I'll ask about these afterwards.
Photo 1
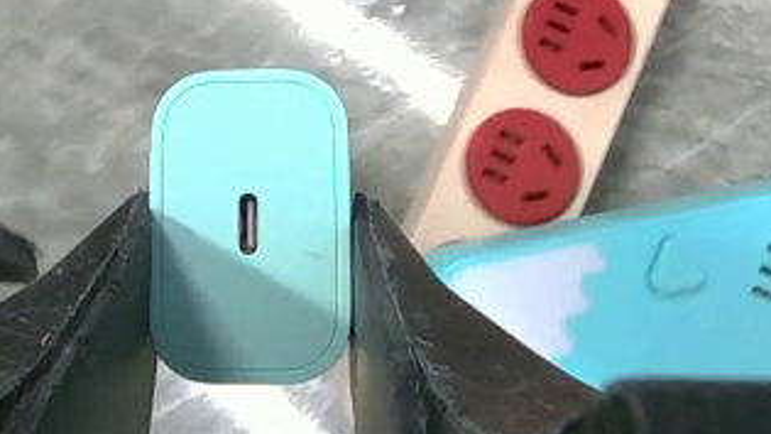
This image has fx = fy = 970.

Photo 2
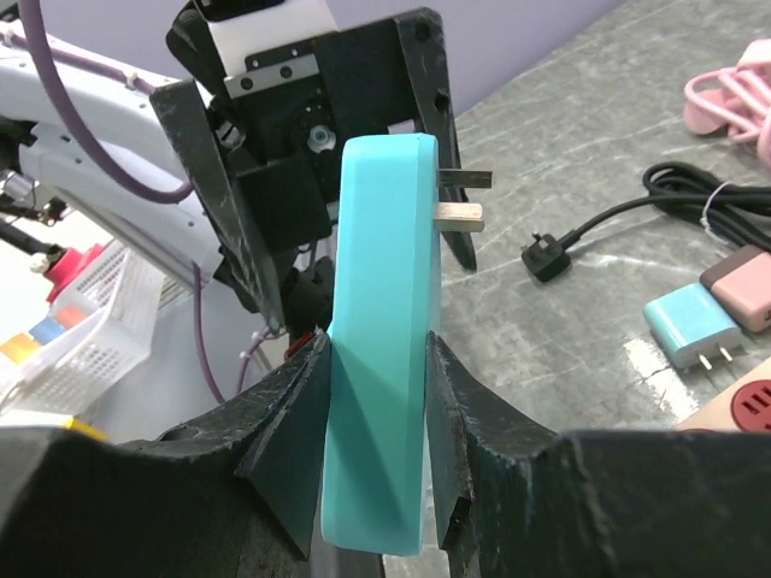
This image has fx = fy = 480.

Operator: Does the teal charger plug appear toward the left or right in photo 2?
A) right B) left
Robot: A)
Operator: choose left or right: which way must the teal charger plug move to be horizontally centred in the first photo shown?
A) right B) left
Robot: A)
